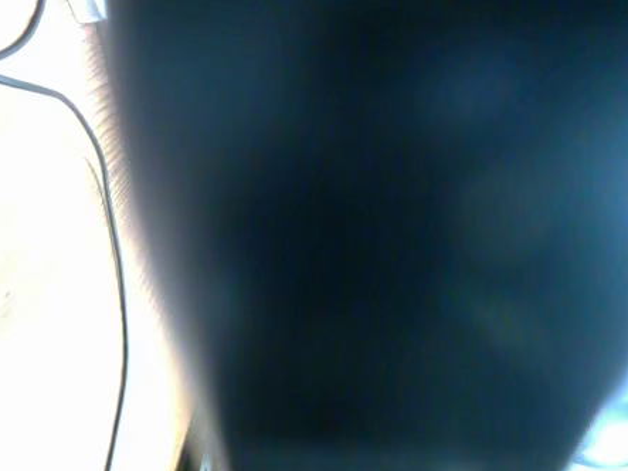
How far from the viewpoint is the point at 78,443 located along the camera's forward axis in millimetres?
349

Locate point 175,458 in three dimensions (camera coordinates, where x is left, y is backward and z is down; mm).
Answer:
(146, -491, 235)

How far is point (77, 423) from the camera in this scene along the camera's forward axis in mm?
349

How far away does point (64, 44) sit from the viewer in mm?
372

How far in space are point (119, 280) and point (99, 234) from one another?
0.158 feet

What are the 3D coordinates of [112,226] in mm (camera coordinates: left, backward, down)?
(178, -418, -8)

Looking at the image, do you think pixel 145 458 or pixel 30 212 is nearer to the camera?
pixel 30 212

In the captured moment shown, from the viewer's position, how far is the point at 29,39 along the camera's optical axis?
0.334m

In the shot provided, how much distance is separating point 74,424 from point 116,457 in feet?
0.219

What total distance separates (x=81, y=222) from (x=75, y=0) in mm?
183

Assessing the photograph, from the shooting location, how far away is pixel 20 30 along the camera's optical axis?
1.073 ft

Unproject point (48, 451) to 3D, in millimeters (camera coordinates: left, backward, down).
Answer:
(179, -318, 146)

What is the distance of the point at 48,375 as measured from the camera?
32.6 centimetres

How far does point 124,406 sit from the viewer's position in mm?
411

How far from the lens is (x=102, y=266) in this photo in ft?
1.305

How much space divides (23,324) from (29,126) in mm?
135

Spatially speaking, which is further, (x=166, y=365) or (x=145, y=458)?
(x=166, y=365)

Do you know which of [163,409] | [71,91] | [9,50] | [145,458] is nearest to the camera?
[9,50]

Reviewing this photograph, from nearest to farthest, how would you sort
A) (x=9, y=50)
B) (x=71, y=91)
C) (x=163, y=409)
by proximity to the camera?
(x=9, y=50) → (x=71, y=91) → (x=163, y=409)

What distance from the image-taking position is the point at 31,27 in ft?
1.109

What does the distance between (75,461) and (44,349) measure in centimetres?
9.0

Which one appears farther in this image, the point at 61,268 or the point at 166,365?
the point at 166,365

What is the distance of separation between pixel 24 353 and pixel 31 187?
11.1cm
